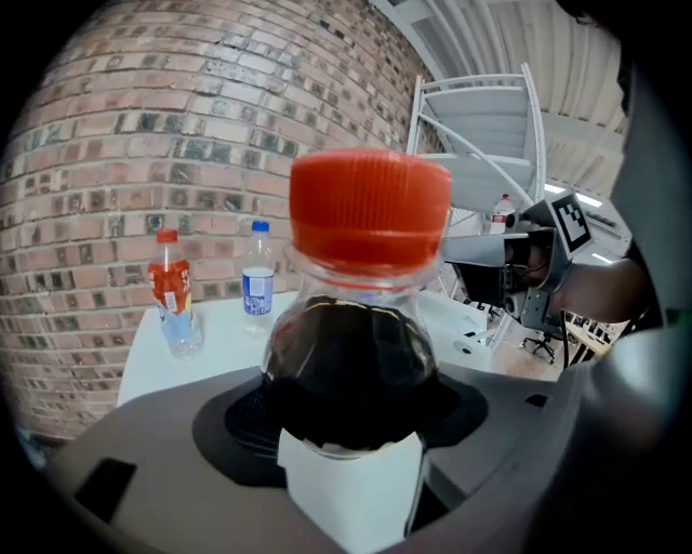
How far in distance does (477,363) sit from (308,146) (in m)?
0.792

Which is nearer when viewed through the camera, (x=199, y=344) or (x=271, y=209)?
(x=199, y=344)

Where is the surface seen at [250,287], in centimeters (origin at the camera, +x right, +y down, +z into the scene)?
(-16.9, 2.4, 26.4)

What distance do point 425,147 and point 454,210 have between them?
0.802m

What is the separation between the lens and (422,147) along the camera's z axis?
82.3cm

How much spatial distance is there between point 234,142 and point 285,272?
406 millimetres

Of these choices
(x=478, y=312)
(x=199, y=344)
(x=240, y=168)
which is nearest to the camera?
(x=199, y=344)

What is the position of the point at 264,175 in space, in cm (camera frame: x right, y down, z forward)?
(-22.3, -26.8, 38.2)

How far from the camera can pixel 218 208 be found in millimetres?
335

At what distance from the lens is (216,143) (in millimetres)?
272

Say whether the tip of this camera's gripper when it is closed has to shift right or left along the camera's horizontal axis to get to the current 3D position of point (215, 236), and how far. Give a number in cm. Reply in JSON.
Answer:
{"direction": "left", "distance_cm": 34.4}

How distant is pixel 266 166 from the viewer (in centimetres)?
37.5

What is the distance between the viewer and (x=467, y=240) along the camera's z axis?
14.6 cm

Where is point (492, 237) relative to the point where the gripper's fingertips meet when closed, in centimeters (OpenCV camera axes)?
(13.9, -9.0, 2.0)

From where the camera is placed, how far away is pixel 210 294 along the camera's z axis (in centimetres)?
37.9

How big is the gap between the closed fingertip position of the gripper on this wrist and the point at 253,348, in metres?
0.273

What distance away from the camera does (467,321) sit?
904 mm

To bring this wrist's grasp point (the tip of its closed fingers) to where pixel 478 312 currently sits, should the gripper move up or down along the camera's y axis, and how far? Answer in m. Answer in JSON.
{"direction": "down", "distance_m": 0.270}

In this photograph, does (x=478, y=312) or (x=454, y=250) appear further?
(x=478, y=312)

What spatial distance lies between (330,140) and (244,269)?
0.504 m

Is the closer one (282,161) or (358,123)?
(282,161)

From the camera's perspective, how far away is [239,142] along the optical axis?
306 mm

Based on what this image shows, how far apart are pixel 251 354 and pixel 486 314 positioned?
1.605 m

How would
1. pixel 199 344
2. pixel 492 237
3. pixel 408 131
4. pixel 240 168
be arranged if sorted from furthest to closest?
1. pixel 408 131
2. pixel 240 168
3. pixel 199 344
4. pixel 492 237

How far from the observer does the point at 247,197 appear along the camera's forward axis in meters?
0.373

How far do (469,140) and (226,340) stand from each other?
167.7 cm

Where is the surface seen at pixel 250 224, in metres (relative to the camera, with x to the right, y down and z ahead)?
(-0.263, -0.135, 0.403)
